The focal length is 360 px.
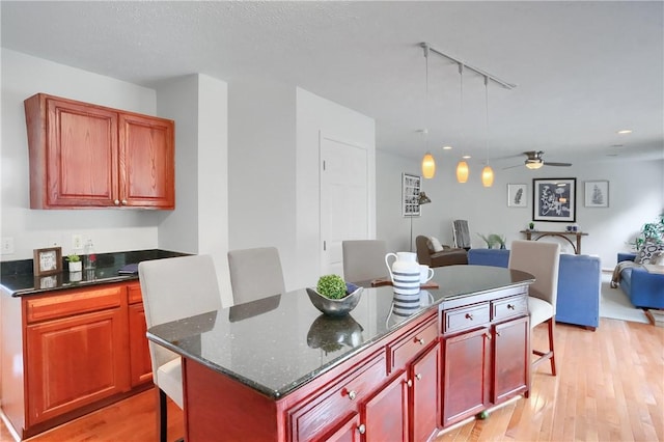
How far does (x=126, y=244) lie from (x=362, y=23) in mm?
2522

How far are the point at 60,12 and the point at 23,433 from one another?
2351 mm

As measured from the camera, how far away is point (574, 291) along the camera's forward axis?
3.95m

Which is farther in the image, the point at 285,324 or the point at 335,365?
the point at 285,324

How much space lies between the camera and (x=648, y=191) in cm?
766

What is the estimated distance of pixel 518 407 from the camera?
95.2 inches

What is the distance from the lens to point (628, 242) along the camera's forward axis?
780 centimetres

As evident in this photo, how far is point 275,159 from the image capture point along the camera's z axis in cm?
316

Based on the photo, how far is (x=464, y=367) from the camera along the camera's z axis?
6.67ft

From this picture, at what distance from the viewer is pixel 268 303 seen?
5.88ft

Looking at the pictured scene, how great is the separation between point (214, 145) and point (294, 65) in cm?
95

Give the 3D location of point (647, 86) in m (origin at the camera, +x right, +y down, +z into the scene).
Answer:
(2.74, -1.16, 3.15)

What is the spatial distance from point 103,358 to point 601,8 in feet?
11.6

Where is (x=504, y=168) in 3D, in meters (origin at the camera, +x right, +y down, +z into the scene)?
(3.79, -1.15, 7.99)

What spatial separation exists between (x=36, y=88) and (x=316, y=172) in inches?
84.6

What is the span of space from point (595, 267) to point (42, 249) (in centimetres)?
492

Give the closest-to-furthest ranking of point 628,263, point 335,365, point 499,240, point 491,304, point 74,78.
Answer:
1. point 335,365
2. point 491,304
3. point 74,78
4. point 628,263
5. point 499,240

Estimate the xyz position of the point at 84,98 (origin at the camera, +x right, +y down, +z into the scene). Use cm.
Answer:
(-190, -94, 279)

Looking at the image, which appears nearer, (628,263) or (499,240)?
(628,263)

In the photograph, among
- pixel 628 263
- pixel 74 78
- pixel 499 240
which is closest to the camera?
pixel 74 78

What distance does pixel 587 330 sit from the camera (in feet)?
13.0

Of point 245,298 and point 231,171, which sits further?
point 231,171

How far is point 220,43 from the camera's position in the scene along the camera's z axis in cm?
234
